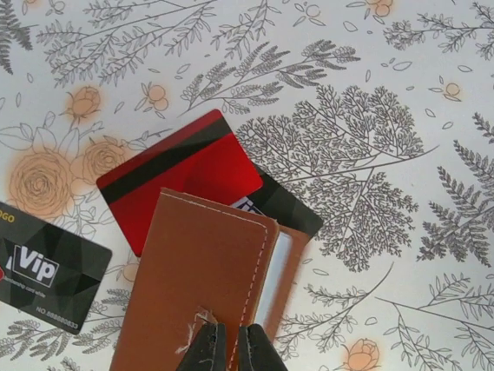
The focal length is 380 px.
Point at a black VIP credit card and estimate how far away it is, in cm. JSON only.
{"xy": [52, 262], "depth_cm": 22.2}
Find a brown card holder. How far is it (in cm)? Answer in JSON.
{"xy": [210, 241], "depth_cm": 14.3}
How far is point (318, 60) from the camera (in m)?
0.222
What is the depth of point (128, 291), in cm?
21.9
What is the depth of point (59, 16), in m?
0.233
